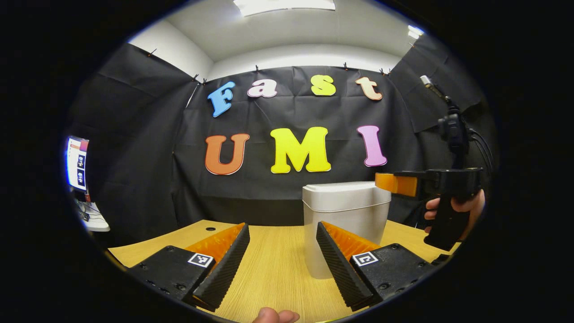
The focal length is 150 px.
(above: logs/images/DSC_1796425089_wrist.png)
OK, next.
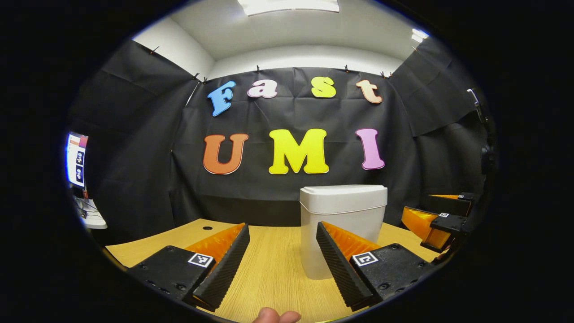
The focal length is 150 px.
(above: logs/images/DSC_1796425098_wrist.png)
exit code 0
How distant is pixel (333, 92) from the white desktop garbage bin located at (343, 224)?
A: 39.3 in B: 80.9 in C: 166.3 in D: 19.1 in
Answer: A: 39.3 in
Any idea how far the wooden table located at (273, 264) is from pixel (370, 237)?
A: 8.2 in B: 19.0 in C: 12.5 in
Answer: C: 12.5 in
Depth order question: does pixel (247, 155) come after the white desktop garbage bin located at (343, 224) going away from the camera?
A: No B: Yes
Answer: B: Yes
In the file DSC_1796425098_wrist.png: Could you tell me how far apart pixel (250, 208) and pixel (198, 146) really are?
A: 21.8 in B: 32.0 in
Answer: A: 21.8 in
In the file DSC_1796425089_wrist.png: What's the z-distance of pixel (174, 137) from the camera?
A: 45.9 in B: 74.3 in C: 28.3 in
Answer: C: 28.3 in
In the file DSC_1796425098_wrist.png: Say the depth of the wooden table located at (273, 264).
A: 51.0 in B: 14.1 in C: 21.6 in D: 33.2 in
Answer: B: 14.1 in
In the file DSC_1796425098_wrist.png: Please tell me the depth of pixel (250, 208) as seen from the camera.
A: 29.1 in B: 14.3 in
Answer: A: 29.1 in
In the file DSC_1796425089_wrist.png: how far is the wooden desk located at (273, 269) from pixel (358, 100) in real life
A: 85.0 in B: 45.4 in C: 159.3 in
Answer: B: 45.4 in
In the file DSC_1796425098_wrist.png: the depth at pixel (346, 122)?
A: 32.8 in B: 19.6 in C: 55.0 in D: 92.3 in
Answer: A: 32.8 in
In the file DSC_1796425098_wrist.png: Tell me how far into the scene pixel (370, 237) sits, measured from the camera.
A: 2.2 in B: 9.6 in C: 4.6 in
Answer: B: 9.6 in
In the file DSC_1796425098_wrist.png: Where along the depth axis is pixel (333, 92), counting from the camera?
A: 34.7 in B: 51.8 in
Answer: A: 34.7 in
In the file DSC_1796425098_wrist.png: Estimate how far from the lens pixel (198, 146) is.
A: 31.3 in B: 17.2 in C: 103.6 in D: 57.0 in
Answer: A: 31.3 in
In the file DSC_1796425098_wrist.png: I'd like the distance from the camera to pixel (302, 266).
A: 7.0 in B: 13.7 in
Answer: B: 13.7 in
